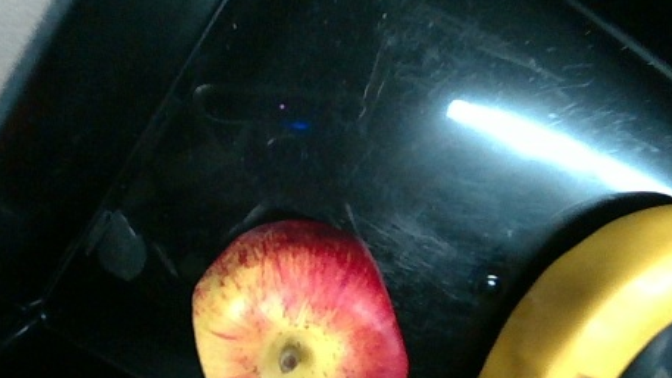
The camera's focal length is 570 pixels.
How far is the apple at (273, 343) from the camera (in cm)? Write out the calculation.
Physical span ~ 5.8 cm
Edges: (202, 367), (390, 304)
Span in pixels = sqrt((390 - 202)**2 + (367 - 304)**2) = 198 px
Distance = focal length * physical span / span in pixels = 570 * 5.8 / 198 = 16.7 cm
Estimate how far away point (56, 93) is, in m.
0.135
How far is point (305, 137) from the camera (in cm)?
22.1
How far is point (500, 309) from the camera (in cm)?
23.7
